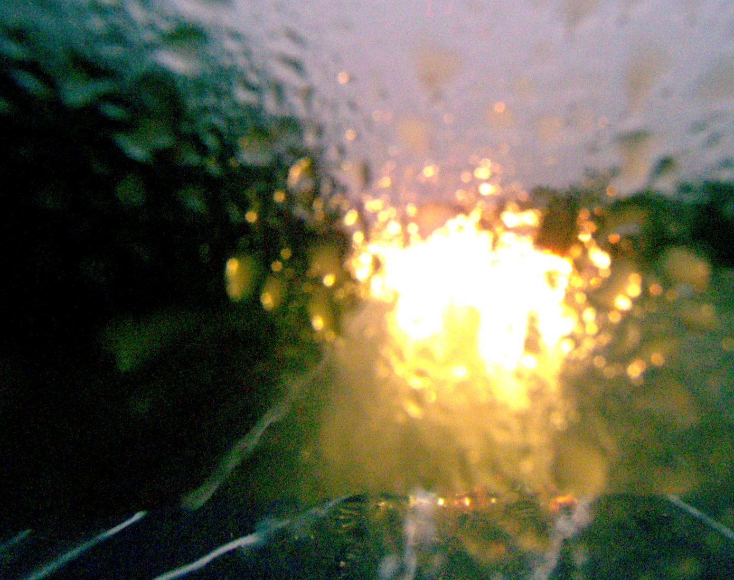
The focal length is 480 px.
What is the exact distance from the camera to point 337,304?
14.8 m

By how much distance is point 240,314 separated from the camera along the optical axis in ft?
48.7

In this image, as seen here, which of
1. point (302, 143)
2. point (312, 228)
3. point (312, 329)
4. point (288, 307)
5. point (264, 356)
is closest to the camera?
point (264, 356)

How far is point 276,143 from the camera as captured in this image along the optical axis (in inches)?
918

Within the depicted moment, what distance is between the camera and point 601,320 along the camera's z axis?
33.2ft

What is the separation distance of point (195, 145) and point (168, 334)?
680 cm

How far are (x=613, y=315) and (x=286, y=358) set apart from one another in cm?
769

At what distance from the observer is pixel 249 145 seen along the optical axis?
2081cm

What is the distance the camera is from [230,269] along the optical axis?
16.1 meters

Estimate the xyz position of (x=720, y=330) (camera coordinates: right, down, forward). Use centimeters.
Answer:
(665, 79, 839)

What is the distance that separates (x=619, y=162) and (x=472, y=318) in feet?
162

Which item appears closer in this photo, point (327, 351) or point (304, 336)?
point (327, 351)

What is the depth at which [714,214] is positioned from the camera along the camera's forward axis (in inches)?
1465

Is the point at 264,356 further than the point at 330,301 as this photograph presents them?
No

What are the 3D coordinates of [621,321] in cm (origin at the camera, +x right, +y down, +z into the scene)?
(561, 71, 1007)

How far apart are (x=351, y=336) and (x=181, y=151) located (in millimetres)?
8544

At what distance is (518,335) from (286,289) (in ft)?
42.8

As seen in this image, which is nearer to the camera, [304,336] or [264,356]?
[264,356]

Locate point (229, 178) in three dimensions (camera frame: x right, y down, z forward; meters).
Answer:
(-4.91, -4.07, 17.98)

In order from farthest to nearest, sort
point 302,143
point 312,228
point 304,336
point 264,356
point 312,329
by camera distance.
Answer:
point 312,228
point 302,143
point 312,329
point 304,336
point 264,356

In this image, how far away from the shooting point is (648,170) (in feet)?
201

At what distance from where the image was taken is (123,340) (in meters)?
11.6

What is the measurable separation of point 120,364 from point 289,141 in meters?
15.6
